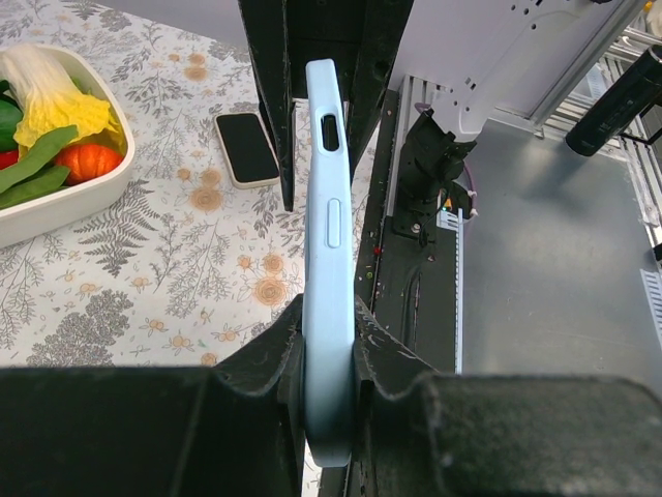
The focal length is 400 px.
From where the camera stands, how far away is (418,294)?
57.5 centimetres

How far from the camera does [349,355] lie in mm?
96

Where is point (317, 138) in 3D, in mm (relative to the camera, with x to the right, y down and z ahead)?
(-5, -39, 136)

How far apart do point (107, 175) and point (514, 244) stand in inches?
23.82

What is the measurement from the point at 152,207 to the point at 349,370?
537 mm

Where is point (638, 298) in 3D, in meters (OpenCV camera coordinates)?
(0.507, 0.077, 0.660)

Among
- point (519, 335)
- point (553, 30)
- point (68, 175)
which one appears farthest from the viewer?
point (519, 335)

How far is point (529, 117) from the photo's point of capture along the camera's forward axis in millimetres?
852

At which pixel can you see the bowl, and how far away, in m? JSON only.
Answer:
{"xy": [62, 207], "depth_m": 0.473}

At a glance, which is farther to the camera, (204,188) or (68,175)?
(204,188)

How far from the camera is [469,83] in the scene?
495 mm

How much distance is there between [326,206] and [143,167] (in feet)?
1.831

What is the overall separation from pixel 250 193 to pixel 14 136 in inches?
11.65

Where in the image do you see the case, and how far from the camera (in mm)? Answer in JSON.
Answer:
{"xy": [328, 228], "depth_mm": 114}

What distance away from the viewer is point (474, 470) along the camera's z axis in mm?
29

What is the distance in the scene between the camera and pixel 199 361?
0.469 meters

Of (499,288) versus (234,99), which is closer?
(499,288)

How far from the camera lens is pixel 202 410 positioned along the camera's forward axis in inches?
1.36

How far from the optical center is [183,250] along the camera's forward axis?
1.759ft

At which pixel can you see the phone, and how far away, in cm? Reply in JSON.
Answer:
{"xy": [247, 148], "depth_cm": 63.6}
